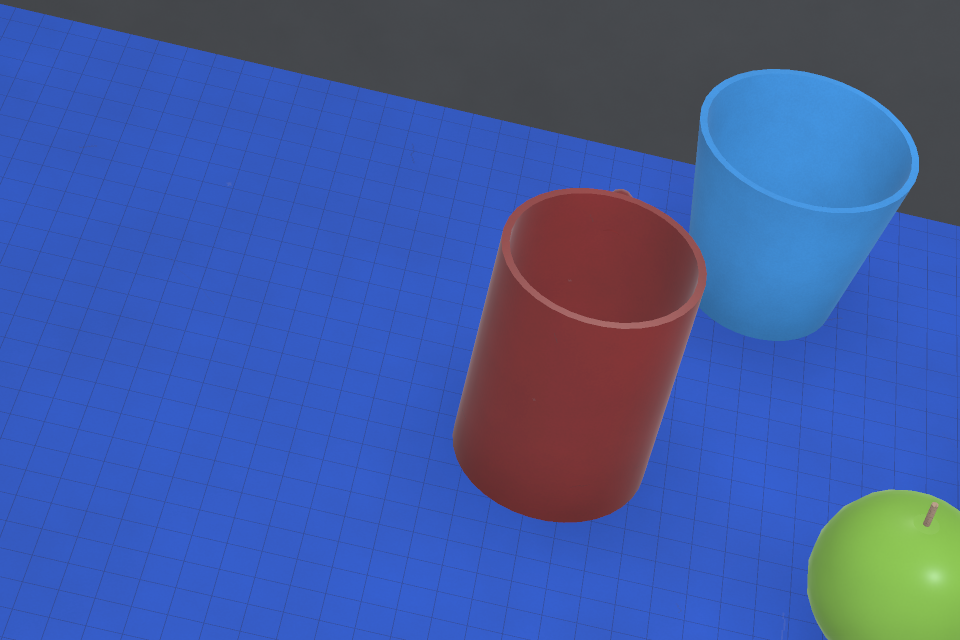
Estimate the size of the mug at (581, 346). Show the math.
Actual size ≈ 12.6 cm
Endpoints: (539, 518), (621, 189)
Size in pixels = √((621 − 539)² + (518 − 189)²) = 339 px
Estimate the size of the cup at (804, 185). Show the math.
Actual size ≈ 10.9 cm
Endpoints: (790, 339), (815, 74)
Size in pixels = √((815 − 790)² + (339 − 74)²) = 266 px
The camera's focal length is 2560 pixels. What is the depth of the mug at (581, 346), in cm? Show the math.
Distance = focal length × actual size / size in pixels = 2560 × 12.6 / 339 = 95.2 cm
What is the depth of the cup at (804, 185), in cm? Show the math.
Distance = focal length × actual size / size in pixels = 2560 × 10.9 / 266 = 104.9 cm
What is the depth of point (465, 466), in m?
0.96
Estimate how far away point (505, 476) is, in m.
0.95
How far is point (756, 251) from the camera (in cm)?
101.5
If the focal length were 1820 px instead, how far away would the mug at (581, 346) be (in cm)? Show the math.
Distance = focal length × actual size / size in pixels = 1820 × 12.6 / 339 = 67.6 cm
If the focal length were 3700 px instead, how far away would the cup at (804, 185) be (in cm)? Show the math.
Distance = focal length × actual size / size in pixels = 3700 × 10.9 / 266 = 151.6 cm
